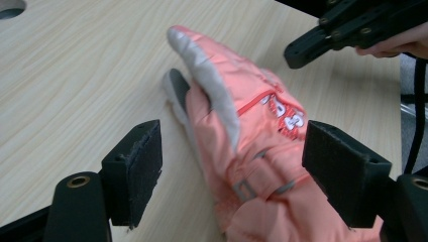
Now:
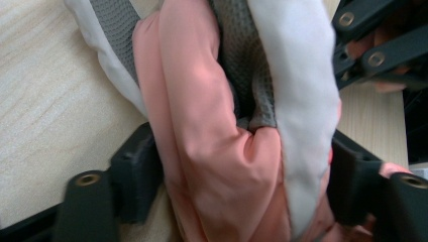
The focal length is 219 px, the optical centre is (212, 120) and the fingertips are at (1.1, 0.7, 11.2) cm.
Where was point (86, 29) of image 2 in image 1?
[168, 97]
